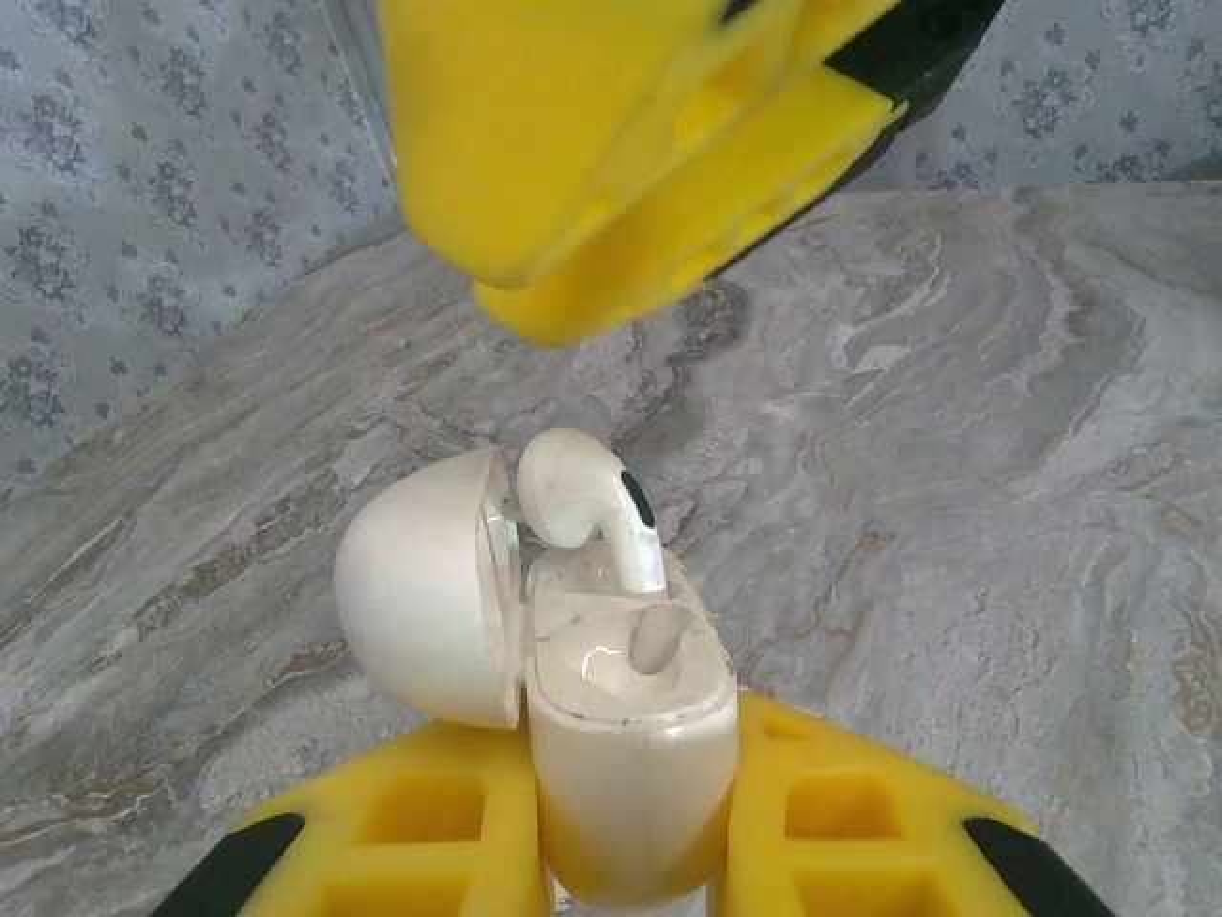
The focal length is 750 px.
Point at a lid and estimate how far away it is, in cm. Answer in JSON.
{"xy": [426, 562], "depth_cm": 6.6}
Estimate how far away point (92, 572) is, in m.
0.391
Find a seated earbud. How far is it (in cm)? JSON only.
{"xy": [579, 491], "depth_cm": 8.6}
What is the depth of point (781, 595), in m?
0.296
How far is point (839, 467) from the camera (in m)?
0.346
